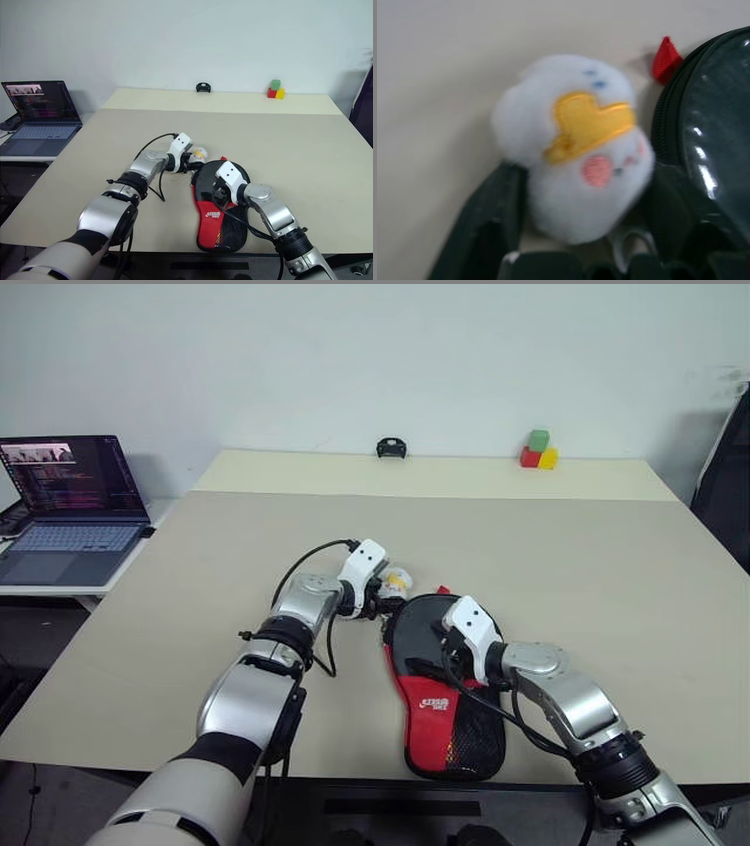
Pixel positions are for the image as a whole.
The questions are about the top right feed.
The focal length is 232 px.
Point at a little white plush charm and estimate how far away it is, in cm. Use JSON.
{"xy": [572, 146], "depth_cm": 7.5}
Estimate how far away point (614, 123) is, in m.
0.08
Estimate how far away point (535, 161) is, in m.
0.08
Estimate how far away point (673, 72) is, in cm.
12.7
